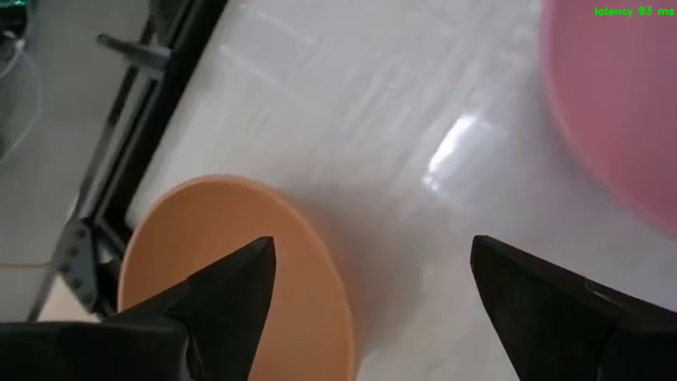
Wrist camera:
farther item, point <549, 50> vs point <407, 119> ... Point <407, 119>.
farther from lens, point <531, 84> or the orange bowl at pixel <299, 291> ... The orange bowl at pixel <299, 291>.
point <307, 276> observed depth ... 235 mm.
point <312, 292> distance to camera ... 234 mm.
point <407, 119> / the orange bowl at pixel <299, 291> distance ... 137 mm.
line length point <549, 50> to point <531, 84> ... 62 mm.
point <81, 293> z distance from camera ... 320 mm.
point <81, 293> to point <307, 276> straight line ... 240 mm.
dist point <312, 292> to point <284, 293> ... 24 mm.
